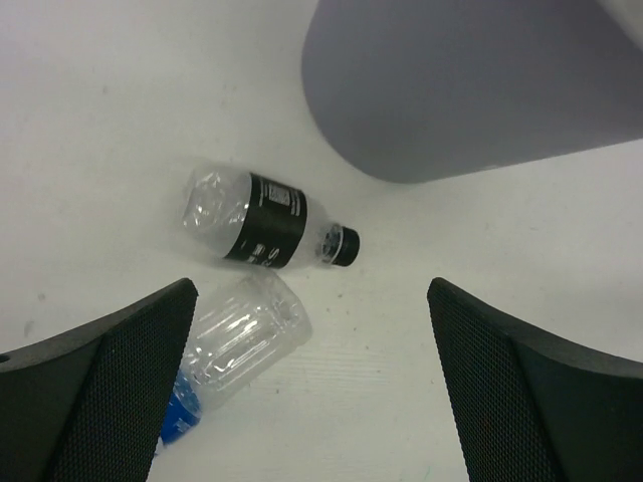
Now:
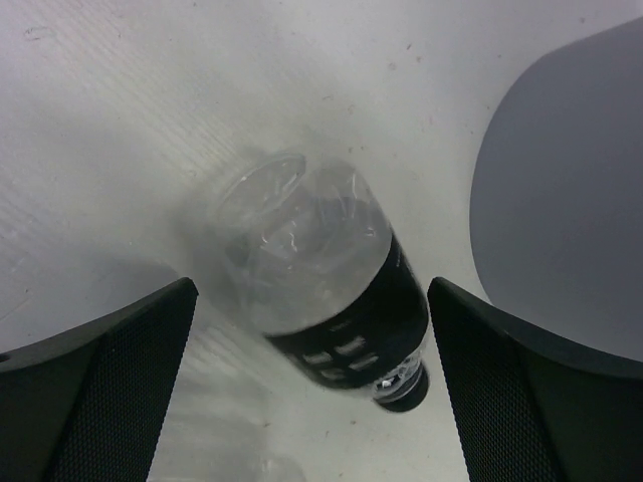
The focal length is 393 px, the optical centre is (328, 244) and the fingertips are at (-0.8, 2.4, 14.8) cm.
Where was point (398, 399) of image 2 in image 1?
[337, 255]
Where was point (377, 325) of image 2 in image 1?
[265, 233]
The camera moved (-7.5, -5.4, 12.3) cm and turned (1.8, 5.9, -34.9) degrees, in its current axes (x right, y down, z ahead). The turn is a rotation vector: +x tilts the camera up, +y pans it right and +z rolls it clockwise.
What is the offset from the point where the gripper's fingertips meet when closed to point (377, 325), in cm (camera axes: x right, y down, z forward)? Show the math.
In image 1: (265, 233)
Lens distortion: small
With the camera's turn undone = (265, 233) rotated by (-1.8, -5.9, 34.9) degrees = (240, 198)
Parallax in x = 240 - 377 = -137 px
Pixels from centre = 240 - 328 = -88 px
Depth = (focal length × move right - pixels from centre × move ahead) / parallax = (393 × (-7.5) - (-88) × 12.3) / (-137) = (-2947.5 - (-1082.4)) / (-137) = -1865.1 / (-137) = 13.6 cm
Right of the camera = (x - centre x) × depth / focal length = (377 - 328) × 13.6 / 393 = 1.7 cm
Down from the camera = (y - centre y) × depth / focal length = (325 - 244) × 13.6 / 393 = 2.8 cm
Offset = (right, down, depth) - fingertips = (1.7, 2.8, 13.6) - (-0.8, 2.4, 14.8) = (2.5, 0.4, -1.2) cm
Between the fingers? maybe
